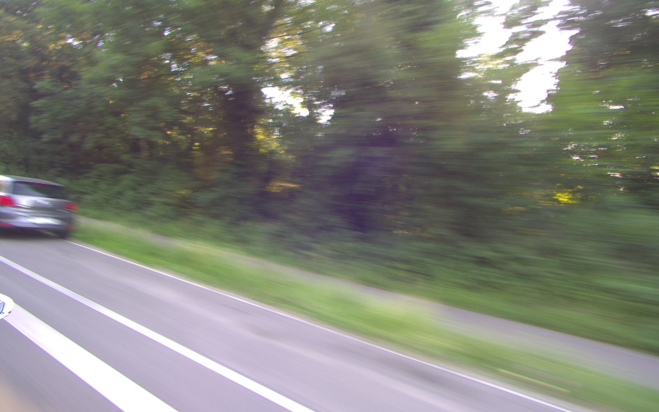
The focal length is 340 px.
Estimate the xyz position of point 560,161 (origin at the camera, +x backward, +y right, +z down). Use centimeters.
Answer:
(-796, 540, -122)

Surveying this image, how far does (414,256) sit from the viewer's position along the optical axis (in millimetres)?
9249

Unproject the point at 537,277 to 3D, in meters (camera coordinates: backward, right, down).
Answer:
(-8.04, 4.89, 1.41)

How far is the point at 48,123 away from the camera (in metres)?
16.6

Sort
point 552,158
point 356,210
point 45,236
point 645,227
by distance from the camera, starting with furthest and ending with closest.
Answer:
point 356,210
point 45,236
point 645,227
point 552,158

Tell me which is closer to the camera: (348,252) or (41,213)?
(41,213)

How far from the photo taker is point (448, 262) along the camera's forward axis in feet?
29.7

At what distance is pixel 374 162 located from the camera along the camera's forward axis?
10.2 metres

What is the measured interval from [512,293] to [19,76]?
82.2 feet

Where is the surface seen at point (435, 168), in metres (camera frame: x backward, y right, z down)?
(-9.03, 2.78, -1.21)

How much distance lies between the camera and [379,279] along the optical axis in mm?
8730

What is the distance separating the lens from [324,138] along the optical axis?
31.3 feet

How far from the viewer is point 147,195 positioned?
16.4 meters

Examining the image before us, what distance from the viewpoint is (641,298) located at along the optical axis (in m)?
6.83

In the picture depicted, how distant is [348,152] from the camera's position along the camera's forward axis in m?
8.71

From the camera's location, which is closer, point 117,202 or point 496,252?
point 496,252

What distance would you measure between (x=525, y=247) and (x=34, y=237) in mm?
12840

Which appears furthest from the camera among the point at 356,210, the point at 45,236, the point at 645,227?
the point at 356,210

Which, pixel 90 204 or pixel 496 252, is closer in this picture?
pixel 496 252

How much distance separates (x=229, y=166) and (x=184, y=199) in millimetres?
4364

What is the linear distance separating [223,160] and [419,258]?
10477mm

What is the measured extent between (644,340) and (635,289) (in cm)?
103

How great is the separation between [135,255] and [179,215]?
29.7ft
